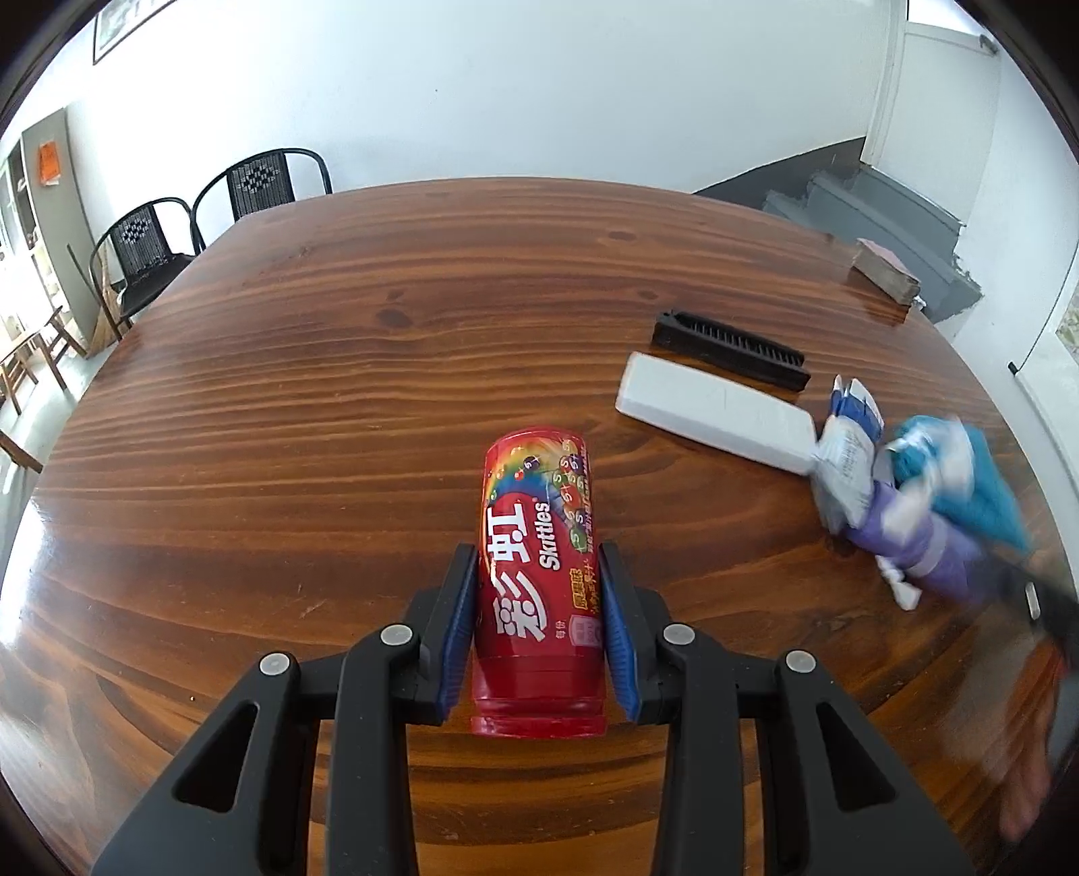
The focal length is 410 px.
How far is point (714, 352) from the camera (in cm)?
21.9
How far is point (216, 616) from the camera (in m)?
0.120
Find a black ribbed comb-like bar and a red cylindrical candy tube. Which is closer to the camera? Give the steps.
Black ribbed comb-like bar: pixel (732, 349), depth ≈ 21.3 cm
Red cylindrical candy tube: pixel (538, 580), depth ≈ 9.9 cm
Depths: 9.9 < 21.3
Closer to the camera: red cylindrical candy tube
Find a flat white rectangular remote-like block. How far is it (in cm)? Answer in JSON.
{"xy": [715, 420], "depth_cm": 17.4}
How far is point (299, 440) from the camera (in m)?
0.178
